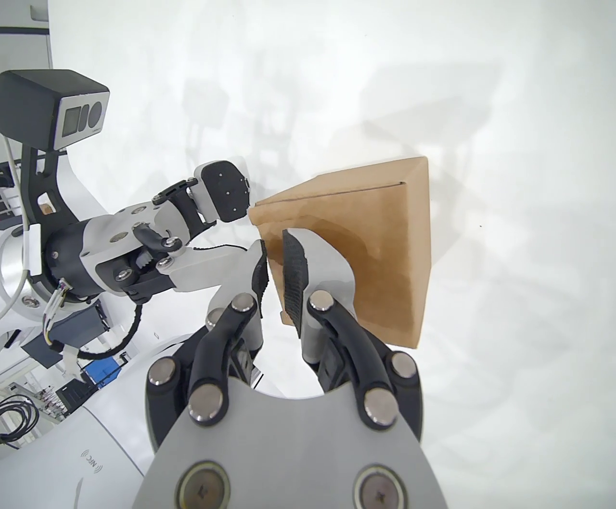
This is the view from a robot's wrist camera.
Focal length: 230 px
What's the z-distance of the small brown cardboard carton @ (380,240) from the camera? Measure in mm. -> 95 mm.
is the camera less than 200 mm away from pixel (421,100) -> Yes.
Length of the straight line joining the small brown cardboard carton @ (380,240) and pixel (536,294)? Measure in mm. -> 134 mm.
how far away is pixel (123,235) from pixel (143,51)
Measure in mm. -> 216 mm.
